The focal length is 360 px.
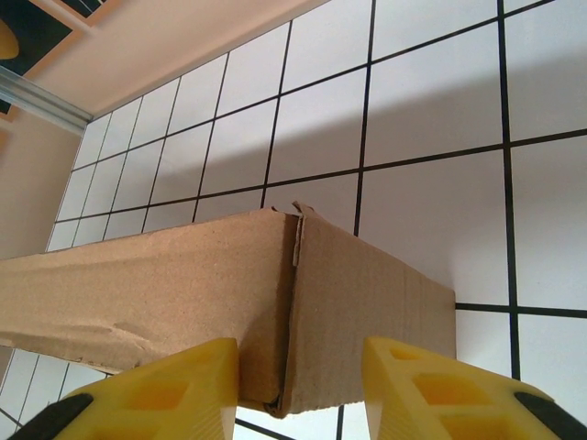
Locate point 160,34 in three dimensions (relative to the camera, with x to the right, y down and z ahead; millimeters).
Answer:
(-183, -262, 497)

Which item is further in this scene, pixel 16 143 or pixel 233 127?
pixel 16 143

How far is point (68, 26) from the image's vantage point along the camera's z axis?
0.510 meters

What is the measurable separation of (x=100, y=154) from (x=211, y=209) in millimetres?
349

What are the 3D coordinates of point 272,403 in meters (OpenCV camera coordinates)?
(-0.005, 0.044, 0.088)

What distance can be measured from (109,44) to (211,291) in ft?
1.866

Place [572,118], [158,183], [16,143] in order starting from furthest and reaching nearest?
[16,143] > [158,183] > [572,118]

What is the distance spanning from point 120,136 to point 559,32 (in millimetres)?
574

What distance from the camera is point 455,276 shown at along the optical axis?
0.717 feet

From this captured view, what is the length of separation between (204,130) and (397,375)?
1.353ft

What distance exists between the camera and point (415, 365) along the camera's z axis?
0.075 m

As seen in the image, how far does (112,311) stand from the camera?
134 mm

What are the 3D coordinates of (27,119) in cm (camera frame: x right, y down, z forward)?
(-50.1, -19.7, 67.7)

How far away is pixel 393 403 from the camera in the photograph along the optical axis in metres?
0.067

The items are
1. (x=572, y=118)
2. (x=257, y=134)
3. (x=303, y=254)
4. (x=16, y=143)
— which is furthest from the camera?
(x=16, y=143)

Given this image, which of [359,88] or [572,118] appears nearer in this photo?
[572,118]

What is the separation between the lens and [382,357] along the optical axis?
78mm

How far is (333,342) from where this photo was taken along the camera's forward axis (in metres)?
0.104

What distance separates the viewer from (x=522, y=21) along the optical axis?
0.240m

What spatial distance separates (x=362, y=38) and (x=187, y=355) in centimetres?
32.3

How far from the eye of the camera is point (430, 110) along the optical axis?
261 millimetres

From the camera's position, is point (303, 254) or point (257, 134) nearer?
point (303, 254)

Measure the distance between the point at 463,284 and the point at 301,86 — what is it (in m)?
0.239
